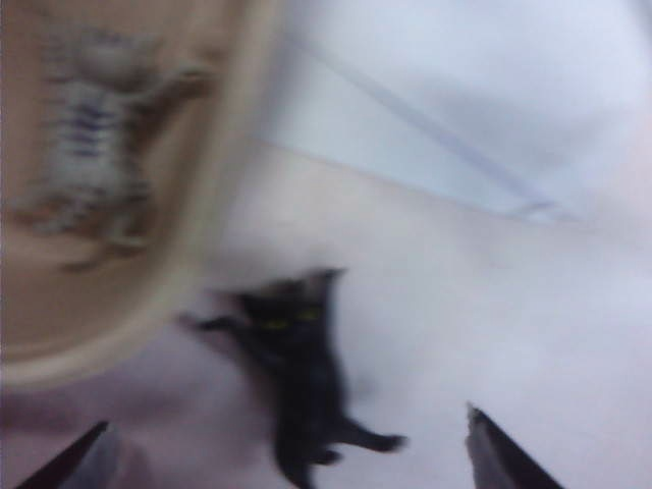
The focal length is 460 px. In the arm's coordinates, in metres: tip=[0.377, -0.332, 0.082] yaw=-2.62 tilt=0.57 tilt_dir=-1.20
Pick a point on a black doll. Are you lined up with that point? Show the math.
Black doll: at (295, 358)
Going straight down, the gripper lands at: (289, 389)
Offset right in the image ≈ 0.001 m
Offset up in the image ≈ 0.008 m
Image right, in the arm's axes = (cos(yaw), sin(yaw)) = (cos(-2.62), sin(-2.62)) = (-0.867, -0.498)
Image up, in the arm's axes = (-sin(yaw), cos(yaw)) = (0.498, -0.867)
Move = offset right × image right + offset up × image up = 0.001 × (-0.867, -0.498) + 0.008 × (0.498, -0.867) = (0.003, -0.007) m
Target = tip + move = (0.377, -0.332) + (0.003, -0.007) = (0.380, -0.339) m
Distance to move = √(0.003² + (-0.007)²) = 0.008 m
Lined up (within 0.02 m)? 0.008 < 0.02, so yes
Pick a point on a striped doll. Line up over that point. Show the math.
Striped doll: at (96, 152)
Going straight down, the gripper lands at: (289, 389)
Offset right in the image ≈ -0.049 m
Offset up in the image ≈ 0.061 m
Image right, in the arm's axes = (cos(yaw), sin(yaw)) = (cos(-2.62), sin(-2.62)) = (-0.867, -0.498)
Image up, in the arm's axes = (-sin(yaw), cos(yaw)) = (0.498, -0.867)
Move = offset right × image right + offset up × image up = -0.049 × (-0.867, -0.498) + 0.061 × (0.498, -0.867) = (0.073, -0.028) m
Target = tip + move = (0.377, -0.332) + (0.073, -0.028) = (0.450, -0.360) m
Distance to move = √(0.073² + (-0.028)²) = 0.078 m
Lined up already (within 0.02 m)? 0.078 ≥ 0.02, so no
